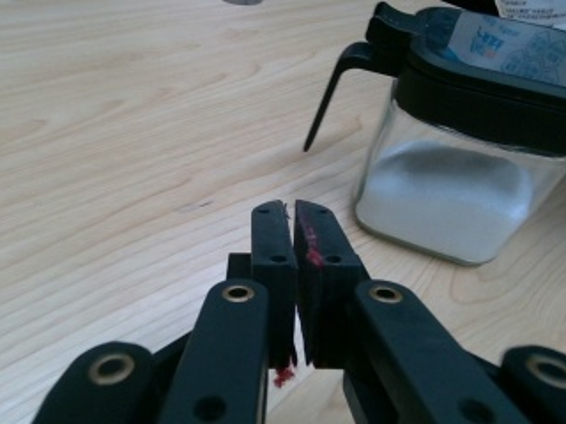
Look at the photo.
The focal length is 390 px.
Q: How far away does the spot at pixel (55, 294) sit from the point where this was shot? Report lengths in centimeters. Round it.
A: approx. 15 centimeters
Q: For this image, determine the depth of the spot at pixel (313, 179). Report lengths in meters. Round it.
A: approx. 0.22 meters
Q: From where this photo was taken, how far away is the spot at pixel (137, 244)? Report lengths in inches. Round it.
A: approx. 7 inches
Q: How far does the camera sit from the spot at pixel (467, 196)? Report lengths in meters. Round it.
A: approx. 0.17 meters
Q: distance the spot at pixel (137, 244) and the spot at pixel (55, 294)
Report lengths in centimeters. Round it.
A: approx. 4 centimeters
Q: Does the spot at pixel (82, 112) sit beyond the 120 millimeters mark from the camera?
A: yes
